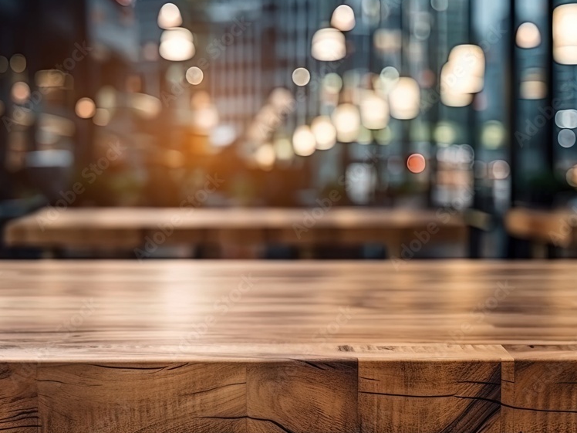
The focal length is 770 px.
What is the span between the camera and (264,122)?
1154 cm

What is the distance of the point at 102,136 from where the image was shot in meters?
10.7

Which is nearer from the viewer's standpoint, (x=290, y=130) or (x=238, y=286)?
(x=238, y=286)

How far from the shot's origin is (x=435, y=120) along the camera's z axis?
10.6m

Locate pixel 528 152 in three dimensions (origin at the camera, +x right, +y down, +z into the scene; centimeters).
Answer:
(231, -62, 754)

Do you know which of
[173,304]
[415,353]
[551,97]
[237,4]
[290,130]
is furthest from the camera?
[290,130]

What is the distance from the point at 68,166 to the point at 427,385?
328 inches

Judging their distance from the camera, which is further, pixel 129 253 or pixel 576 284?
pixel 129 253

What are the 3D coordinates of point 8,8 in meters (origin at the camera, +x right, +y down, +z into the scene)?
(-3.37, -2.50, 9.08)

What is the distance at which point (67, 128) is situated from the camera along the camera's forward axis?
1193cm

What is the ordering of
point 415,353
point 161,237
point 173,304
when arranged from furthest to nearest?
point 161,237, point 173,304, point 415,353

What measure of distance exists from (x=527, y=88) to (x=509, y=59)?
1.52 feet

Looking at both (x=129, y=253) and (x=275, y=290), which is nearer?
(x=275, y=290)

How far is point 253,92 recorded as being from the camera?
15.0m

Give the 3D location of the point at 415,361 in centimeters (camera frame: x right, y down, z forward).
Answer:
(12, 14, 74)

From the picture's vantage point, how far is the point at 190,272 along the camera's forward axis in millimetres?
1437

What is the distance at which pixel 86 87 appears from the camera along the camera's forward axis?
29.2 feet

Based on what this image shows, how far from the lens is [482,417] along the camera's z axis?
76cm

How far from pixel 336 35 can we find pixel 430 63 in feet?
16.4

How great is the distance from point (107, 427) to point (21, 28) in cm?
929

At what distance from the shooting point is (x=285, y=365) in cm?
73

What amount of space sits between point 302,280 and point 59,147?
443 inches

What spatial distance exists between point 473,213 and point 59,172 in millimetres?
4390
